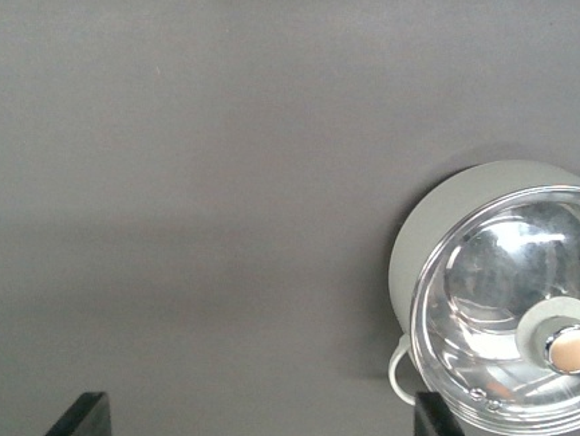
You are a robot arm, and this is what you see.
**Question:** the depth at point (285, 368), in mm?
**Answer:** Around 630mm.

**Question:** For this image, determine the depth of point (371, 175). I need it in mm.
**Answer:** Around 565mm.

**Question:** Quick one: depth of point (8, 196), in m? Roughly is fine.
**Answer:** Around 0.58m.

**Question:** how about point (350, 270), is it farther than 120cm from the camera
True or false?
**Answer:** False.

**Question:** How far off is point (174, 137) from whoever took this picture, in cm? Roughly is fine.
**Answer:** Around 56cm.

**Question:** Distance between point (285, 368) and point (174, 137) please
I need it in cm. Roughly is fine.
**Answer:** Around 30cm.

